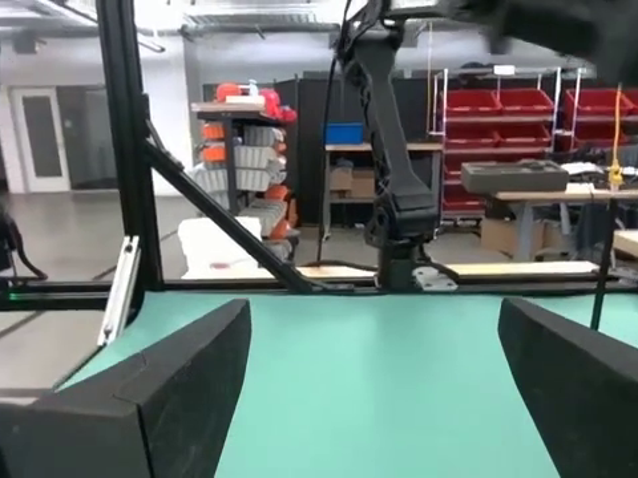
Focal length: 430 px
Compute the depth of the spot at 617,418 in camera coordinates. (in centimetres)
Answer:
6.6
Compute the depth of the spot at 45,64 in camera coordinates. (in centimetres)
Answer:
429.2
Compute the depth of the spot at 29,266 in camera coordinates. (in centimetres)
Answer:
67.6
